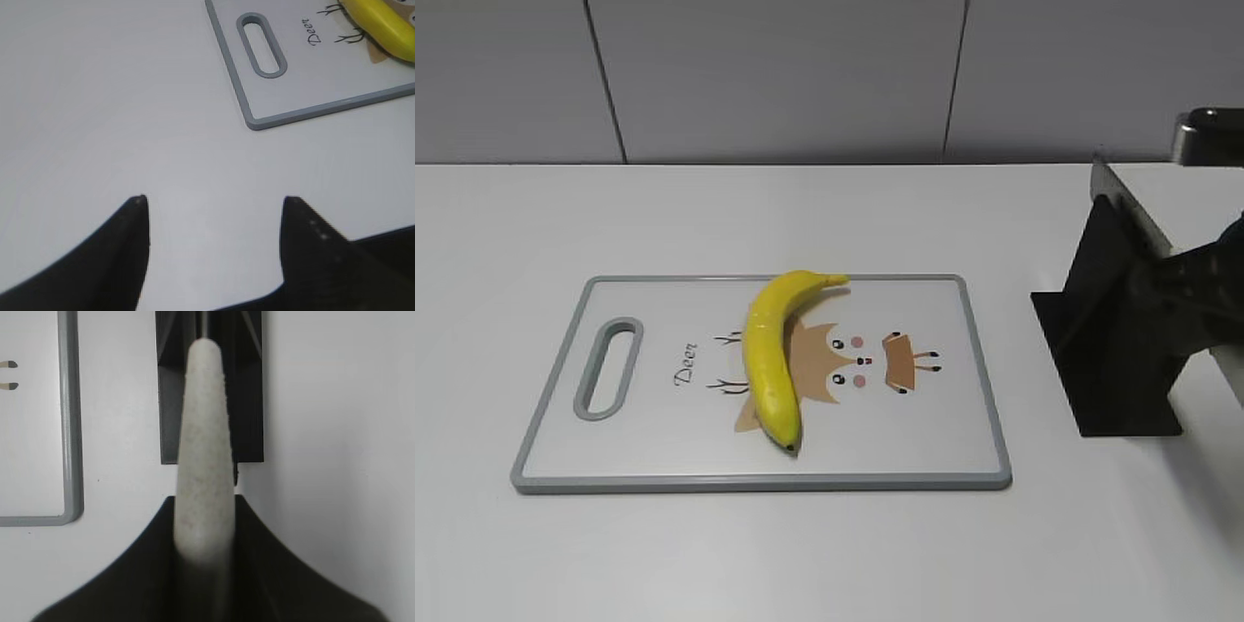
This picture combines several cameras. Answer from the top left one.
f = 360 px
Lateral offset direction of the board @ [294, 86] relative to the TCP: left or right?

right

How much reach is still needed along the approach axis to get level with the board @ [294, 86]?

11.6 inches

